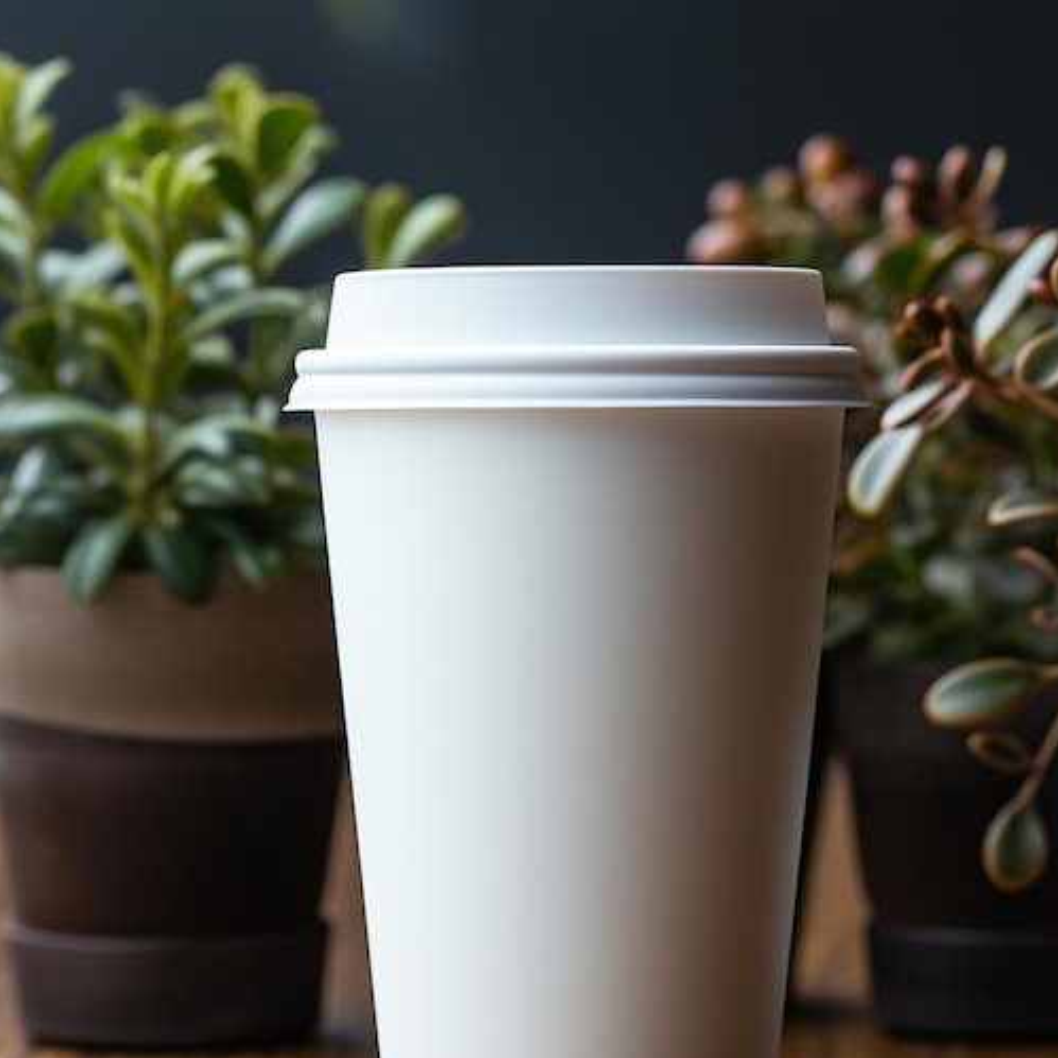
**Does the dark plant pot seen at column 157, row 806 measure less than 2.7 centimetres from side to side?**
no

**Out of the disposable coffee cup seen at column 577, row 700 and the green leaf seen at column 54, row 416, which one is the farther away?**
the green leaf

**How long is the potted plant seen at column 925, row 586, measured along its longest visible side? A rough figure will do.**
18 centimetres

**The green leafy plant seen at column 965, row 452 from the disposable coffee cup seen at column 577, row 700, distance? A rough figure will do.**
19 centimetres

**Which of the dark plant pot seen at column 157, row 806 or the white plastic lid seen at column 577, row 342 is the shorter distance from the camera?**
the white plastic lid

